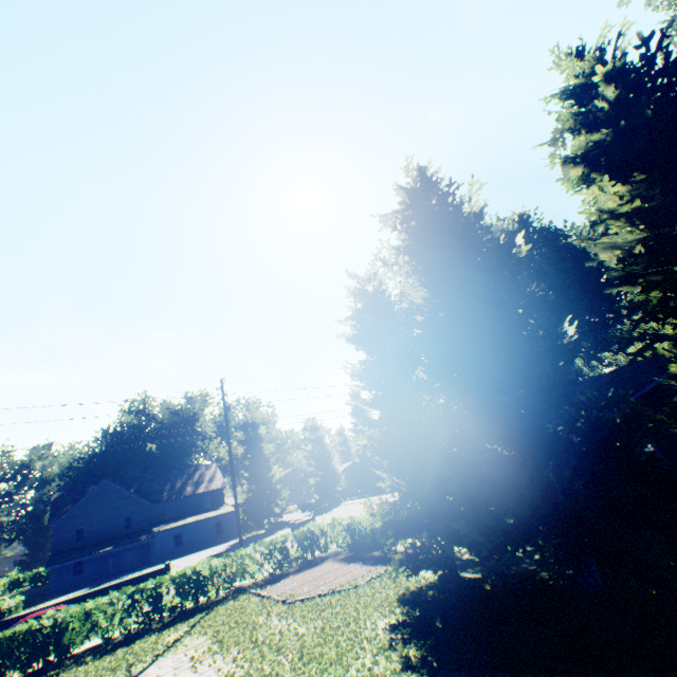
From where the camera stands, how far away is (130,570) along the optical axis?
3981 cm

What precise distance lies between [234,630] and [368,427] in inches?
334

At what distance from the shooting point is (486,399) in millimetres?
8734

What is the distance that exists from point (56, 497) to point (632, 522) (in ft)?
196

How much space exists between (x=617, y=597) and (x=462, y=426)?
4.91 meters

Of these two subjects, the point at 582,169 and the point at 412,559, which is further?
the point at 412,559

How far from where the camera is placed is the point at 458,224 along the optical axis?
11.1 m

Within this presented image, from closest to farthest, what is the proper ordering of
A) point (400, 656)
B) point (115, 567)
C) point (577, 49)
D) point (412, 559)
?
point (400, 656)
point (577, 49)
point (412, 559)
point (115, 567)

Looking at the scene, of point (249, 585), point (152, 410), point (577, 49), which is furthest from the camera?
point (152, 410)

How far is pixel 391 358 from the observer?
13172 mm

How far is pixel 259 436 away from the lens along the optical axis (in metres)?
48.1

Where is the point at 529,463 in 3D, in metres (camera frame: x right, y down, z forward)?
(5.34, 3.50, 9.46)

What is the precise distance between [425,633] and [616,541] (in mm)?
5004

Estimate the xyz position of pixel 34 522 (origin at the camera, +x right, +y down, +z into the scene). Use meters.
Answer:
(-65.47, 39.51, 72.88)

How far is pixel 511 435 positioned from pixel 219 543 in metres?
47.4

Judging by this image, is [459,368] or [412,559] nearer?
[459,368]

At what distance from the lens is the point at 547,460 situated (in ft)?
29.9

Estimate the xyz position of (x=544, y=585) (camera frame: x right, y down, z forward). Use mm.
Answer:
(5603, 6727, 9219)

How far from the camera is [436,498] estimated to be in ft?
36.0

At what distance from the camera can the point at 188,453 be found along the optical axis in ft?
202

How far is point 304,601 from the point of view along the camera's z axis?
13.1 m

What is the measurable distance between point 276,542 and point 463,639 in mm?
13844

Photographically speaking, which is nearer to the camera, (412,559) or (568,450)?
(568,450)
